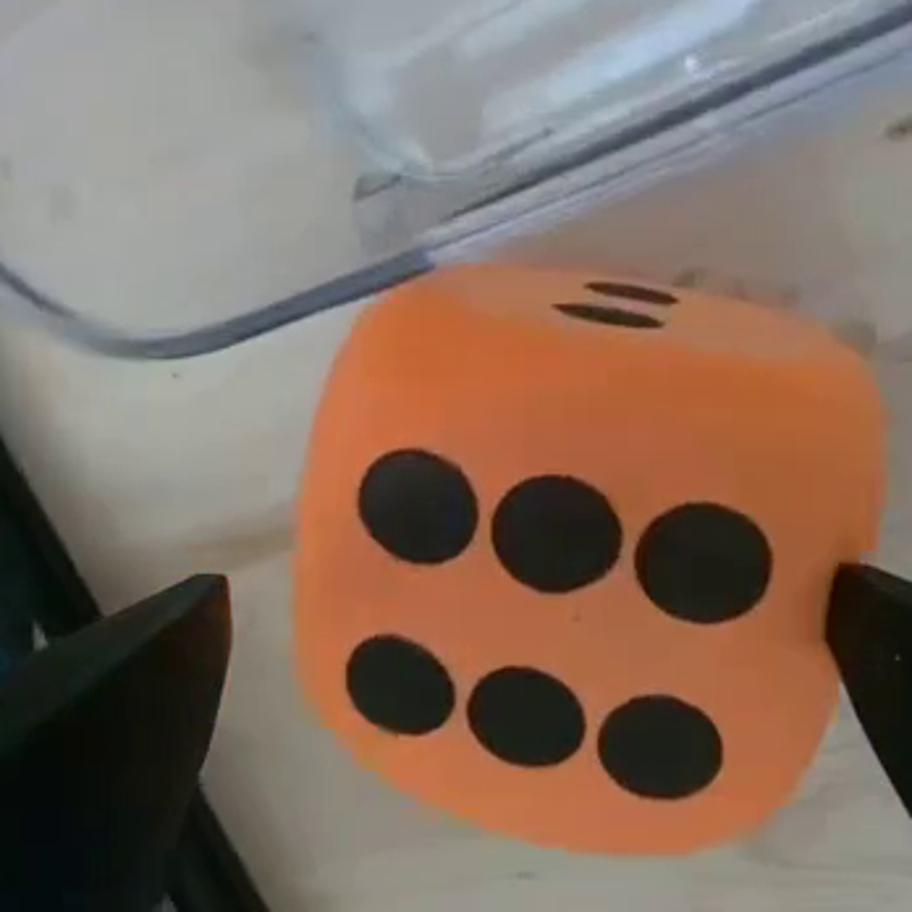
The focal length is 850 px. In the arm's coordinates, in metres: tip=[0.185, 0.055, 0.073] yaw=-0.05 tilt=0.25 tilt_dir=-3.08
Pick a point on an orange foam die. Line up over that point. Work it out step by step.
Orange foam die: pixel (585, 585)
Going straight down, the gripper lands at: (525, 597)
Offset right in the picture ≈ 0.008 m
Offset up in the picture ≈ 0.002 m
Picture right, in the arm's axes = (cos(yaw), sin(yaw)) = (cos(-0.05), sin(-0.05)) = (0.999, -0.050)
Picture up, in the arm's axes = (-sin(yaw), cos(yaw)) = (0.050, 0.999)
Move = offset right × picture right + offset up × picture up = 0.008 × (0.999, -0.050) + 0.002 × (0.050, 0.999) = (0.008, 0.002) m
New position = tip + move = (0.185, 0.055) + (0.008, 0.002) = (0.193, 0.057) m
Length of the move = √(0.008² + 0.002²) = 0.008 m
Lined up already (within 0.02 m)? 0.008 < 0.02, so yes
